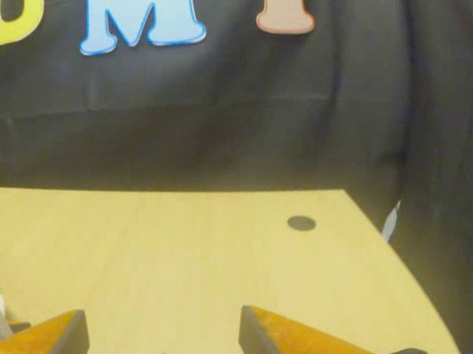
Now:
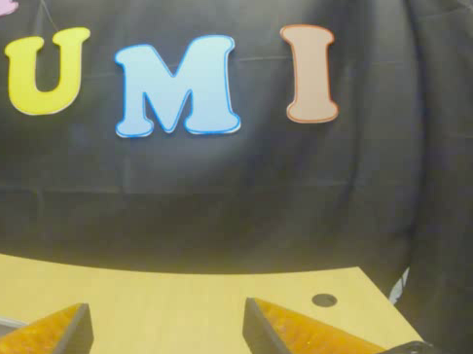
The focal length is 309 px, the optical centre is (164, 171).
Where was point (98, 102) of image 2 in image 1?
[62, 25]
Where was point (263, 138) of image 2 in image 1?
[231, 47]
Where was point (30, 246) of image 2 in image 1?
[5, 178]
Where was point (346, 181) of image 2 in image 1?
[326, 95]
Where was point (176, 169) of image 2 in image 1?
[142, 82]
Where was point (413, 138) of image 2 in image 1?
[398, 55]
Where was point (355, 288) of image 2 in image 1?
[340, 214]
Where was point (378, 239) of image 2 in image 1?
[364, 161]
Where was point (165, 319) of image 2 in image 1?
[123, 234]
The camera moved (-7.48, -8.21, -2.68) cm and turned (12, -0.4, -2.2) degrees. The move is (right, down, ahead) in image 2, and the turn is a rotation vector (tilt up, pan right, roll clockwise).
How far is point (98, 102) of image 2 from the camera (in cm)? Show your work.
Same point in image 1: (62, 25)
Lens distortion: too large to triangulate
Depth ≈ 82.6 cm
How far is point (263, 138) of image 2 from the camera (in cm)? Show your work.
Same point in image 1: (231, 47)
Lens distortion: too large to triangulate
Depth ≈ 73.6 cm
